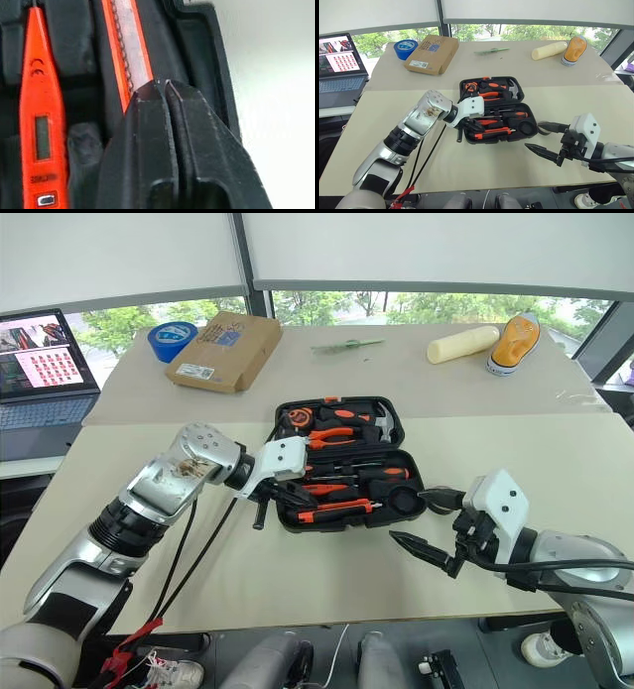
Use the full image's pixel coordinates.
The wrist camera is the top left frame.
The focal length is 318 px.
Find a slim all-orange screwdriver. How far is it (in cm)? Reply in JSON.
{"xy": [42, 147], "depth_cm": 12.0}
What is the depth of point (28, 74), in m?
0.131
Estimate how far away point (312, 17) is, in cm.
16.5
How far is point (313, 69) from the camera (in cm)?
15.4
